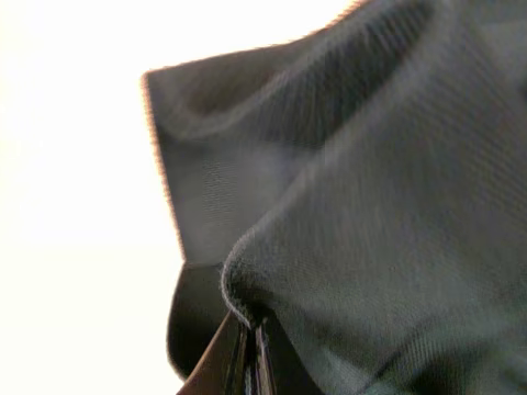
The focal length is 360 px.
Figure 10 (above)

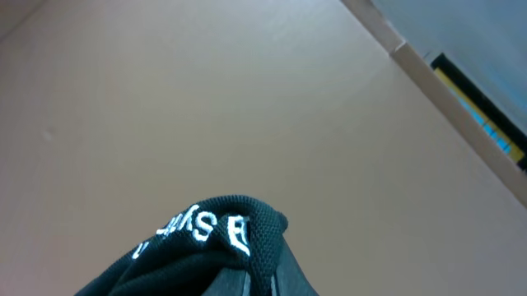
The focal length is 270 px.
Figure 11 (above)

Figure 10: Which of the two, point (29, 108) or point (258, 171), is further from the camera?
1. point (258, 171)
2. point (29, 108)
2
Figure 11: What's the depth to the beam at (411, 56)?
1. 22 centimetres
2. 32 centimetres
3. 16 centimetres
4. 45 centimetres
4
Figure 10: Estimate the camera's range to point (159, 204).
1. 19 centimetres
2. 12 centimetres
1
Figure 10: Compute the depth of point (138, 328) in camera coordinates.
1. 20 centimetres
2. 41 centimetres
1
